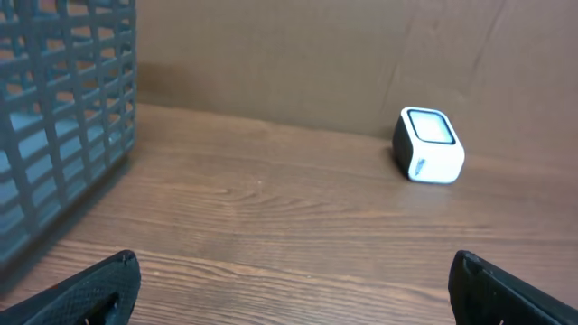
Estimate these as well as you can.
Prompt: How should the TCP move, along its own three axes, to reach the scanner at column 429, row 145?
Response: right: 22.1 cm, down: 10.7 cm and forward: 36.1 cm

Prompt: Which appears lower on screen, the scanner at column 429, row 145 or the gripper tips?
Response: the gripper tips

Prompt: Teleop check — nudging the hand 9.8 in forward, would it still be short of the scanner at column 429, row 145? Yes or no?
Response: yes

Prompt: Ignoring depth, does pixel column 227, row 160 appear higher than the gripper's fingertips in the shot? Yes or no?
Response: yes

